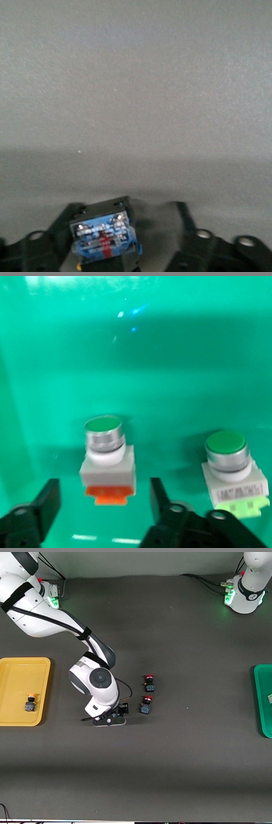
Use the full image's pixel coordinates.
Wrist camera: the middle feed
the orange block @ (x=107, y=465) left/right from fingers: 0.002 metres to the right
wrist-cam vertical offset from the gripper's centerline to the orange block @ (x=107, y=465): 0.026 metres up
